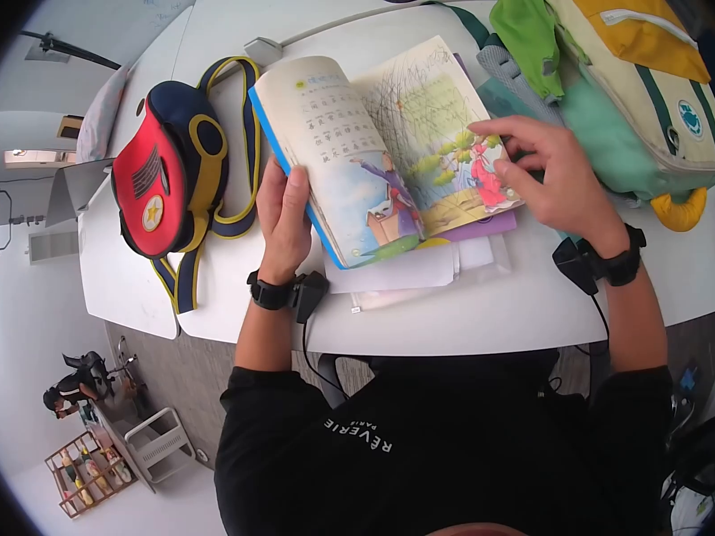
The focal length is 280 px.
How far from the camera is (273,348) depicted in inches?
13.53

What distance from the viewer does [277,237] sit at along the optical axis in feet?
0.797

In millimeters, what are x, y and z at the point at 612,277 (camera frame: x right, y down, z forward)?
(232, 9, 168)

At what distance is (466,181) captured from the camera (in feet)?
0.766

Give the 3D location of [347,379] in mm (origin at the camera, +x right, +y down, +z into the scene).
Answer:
(-52, 538, 1243)

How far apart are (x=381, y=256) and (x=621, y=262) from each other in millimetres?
220

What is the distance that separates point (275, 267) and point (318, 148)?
0.130 meters

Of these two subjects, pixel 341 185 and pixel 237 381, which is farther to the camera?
pixel 237 381

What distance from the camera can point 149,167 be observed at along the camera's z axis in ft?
1.260

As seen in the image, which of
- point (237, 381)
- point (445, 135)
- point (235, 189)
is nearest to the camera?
point (445, 135)

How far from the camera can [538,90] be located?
0.193m

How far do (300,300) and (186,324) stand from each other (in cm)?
35.5

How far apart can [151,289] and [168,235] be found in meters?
0.320

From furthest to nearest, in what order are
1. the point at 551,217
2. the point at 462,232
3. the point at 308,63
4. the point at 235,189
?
the point at 235,189 > the point at 462,232 > the point at 308,63 > the point at 551,217

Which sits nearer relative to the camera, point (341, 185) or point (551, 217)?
point (551, 217)

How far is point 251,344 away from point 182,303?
204 millimetres

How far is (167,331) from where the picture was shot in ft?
1.749

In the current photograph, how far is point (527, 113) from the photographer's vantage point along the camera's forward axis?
0.225 metres

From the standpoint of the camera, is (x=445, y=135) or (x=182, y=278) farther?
(x=182, y=278)

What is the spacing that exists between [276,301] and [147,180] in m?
0.372

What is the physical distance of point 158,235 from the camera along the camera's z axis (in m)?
0.360

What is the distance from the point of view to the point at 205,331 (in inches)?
18.89

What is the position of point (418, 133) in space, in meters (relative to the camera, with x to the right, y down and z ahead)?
(0.060, -0.137, 0.250)
